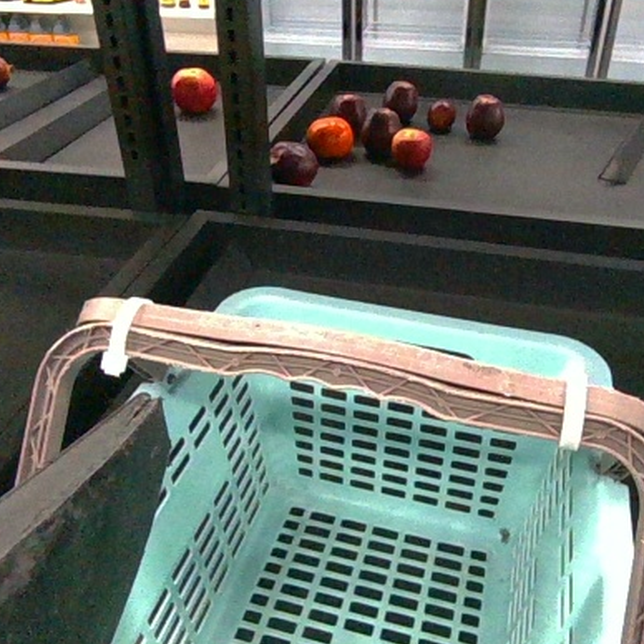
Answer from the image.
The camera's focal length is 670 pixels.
Input: width of the orange fruit near [331, 136] (feet)? Reply in plain English.
Output: The orange fruit near [331, 136] has a width of 0.3 ft.
